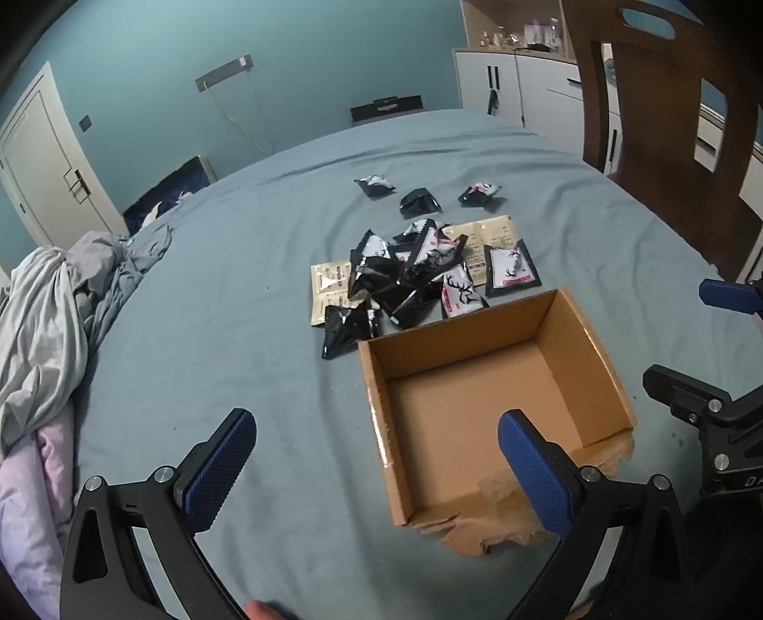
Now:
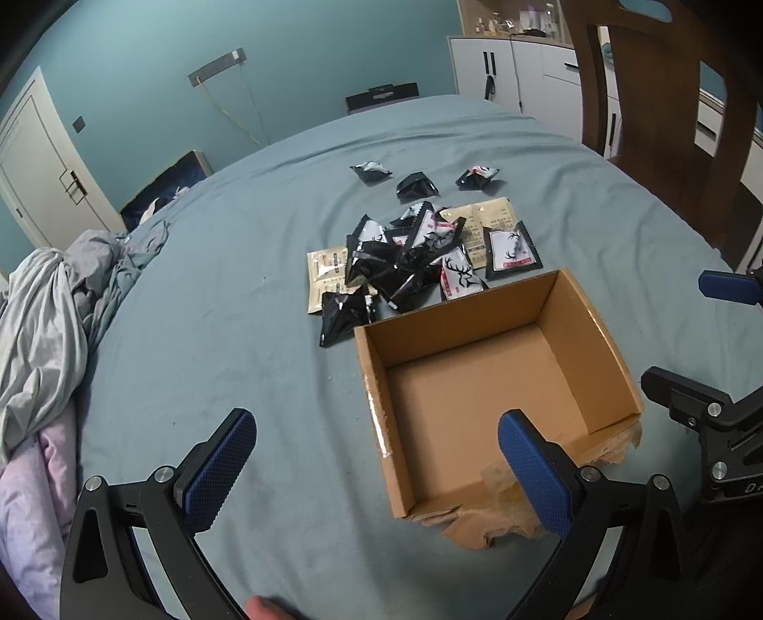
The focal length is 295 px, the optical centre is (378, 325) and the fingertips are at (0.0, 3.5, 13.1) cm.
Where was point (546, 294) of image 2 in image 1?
[544, 313]
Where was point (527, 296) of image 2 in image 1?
[526, 314]
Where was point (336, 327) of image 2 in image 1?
[339, 339]
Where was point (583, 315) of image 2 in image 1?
[579, 334]
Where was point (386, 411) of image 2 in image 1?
[387, 423]
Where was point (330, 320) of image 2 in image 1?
[333, 333]
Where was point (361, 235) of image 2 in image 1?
[365, 250]
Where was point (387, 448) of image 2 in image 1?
[388, 458]
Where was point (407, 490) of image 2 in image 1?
[406, 498]
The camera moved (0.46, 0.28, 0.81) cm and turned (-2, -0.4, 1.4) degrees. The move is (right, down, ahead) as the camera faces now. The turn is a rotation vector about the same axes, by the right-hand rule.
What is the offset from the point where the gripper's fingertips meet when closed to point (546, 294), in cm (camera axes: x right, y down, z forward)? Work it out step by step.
Match in image 1: (544, 313)
Lens distortion: too large to triangulate
Estimated depth ≈ 21.9 cm
Right of the camera ≈ 14.2 cm
Down from the camera ≈ -2.6 cm
From the fingertips = (right, down, depth) - fingertips = (14.2, -2.6, 21.9) - (0.0, 3.5, 13.1) = (14.2, -6.1, 8.8) cm
Is that point where the fingertips would close? no
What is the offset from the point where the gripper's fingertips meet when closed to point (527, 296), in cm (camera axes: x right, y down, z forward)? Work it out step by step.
Match in image 1: (526, 314)
Lens distortion: small
Without the rotation = (526, 314) rotated by (2, 0.4, -1.4) degrees = (528, 300)
Disparity in y = 300 - 296 = 4 px, too small to triangulate
Estimated depth ≈ 21.7 cm
Right of the camera ≈ 12.1 cm
Down from the camera ≈ -2.3 cm
From the fingertips = (right, down, depth) - fingertips = (12.1, -2.3, 21.7) - (0.0, 3.5, 13.1) = (12.1, -5.8, 8.6) cm
Is that point where the fingertips would close? no
